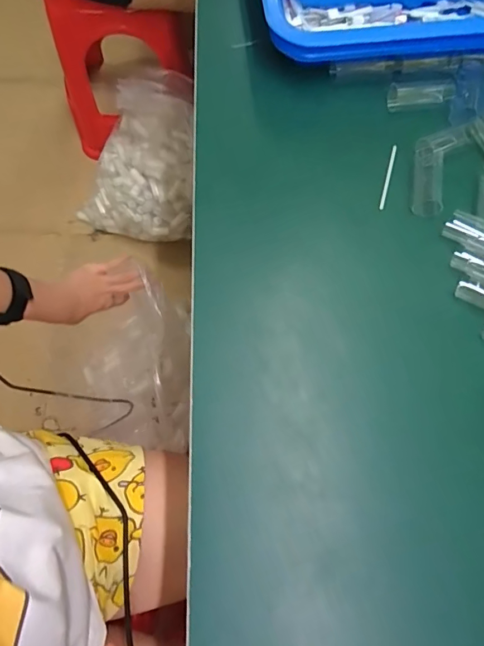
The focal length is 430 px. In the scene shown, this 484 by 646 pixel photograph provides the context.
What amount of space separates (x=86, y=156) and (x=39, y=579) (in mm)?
1103

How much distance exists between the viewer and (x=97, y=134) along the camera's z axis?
1.16 meters

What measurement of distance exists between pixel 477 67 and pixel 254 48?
0.19 metres

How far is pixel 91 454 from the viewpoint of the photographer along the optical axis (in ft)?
1.59

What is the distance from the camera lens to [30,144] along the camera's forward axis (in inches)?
48.14

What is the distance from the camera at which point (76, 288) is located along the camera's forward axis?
1.895 ft

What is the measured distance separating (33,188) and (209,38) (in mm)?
985

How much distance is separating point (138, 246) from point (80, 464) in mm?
791

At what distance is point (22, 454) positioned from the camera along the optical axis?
1.394 ft

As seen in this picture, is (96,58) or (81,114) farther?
(96,58)

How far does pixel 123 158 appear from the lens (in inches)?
39.71

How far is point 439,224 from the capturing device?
329 mm

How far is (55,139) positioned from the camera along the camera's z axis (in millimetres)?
1216

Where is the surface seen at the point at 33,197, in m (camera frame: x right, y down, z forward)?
(-0.570, -0.344, 1.185)

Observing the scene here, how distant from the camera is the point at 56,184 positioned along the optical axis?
3.905 feet

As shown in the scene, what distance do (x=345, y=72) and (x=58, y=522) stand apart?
473 mm

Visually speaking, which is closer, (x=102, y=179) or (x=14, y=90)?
(x=102, y=179)

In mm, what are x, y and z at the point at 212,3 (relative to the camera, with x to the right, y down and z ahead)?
(-27, -294, 398)

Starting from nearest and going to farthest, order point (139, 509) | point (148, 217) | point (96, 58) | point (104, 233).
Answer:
point (139, 509), point (148, 217), point (104, 233), point (96, 58)

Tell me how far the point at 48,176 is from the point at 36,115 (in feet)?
0.60

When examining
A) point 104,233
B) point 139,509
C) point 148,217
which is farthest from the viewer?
point 104,233

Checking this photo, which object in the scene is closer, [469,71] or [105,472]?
[469,71]

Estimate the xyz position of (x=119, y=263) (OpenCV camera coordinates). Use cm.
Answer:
(-17.7, -8.7, 62.5)
